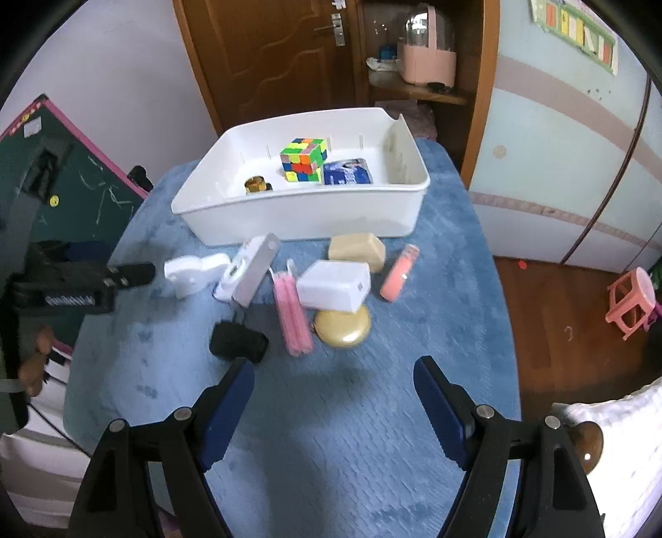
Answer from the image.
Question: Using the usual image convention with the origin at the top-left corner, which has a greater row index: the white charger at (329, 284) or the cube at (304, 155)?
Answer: the white charger

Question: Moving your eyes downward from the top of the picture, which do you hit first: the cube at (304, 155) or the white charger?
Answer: the cube

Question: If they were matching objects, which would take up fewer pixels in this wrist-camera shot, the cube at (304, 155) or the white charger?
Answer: the cube

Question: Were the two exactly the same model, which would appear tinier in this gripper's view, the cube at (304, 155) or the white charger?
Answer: the cube

